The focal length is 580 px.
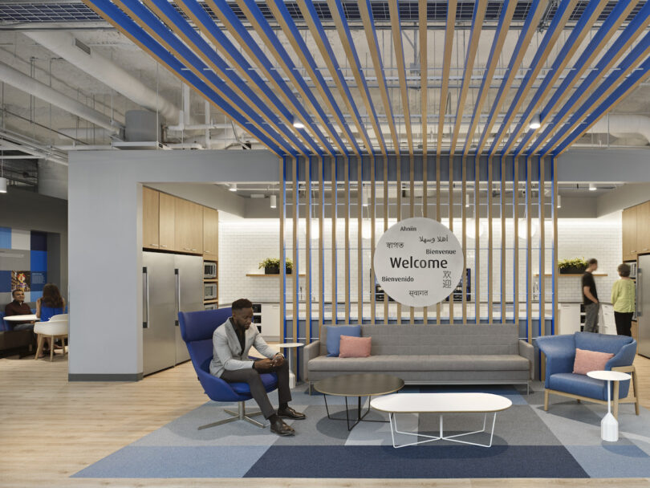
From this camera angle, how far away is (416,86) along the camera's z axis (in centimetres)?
628

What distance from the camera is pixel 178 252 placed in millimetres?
8867

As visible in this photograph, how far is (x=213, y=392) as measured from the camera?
5.17 metres

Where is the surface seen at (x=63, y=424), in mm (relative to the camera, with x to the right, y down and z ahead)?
(-2455, 1693, 5461)

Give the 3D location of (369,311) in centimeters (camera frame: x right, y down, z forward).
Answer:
(66, 99, 860)

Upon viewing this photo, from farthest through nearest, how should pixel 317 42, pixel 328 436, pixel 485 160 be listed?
pixel 485 160 → pixel 328 436 → pixel 317 42

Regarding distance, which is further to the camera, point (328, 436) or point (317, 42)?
point (328, 436)

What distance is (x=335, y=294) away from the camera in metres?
7.38

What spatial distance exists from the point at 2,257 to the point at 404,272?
7376 mm

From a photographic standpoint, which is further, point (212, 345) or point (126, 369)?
point (126, 369)

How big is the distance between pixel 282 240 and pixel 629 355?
13.2 feet

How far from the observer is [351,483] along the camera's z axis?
12.7 ft

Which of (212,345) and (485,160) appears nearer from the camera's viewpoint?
(212,345)

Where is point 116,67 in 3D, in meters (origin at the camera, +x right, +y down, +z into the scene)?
(-2.40, -2.03, 6.70)

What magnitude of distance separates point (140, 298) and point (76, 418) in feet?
7.04

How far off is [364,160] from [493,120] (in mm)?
2350

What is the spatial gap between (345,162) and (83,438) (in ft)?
14.2

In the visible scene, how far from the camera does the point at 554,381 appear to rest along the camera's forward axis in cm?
571

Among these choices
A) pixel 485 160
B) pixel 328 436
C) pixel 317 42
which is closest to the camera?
pixel 317 42

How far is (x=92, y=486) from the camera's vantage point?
386 cm

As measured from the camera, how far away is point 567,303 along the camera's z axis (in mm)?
11266

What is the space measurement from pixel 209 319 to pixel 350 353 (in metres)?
1.89

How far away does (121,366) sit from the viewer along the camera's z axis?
24.5 ft
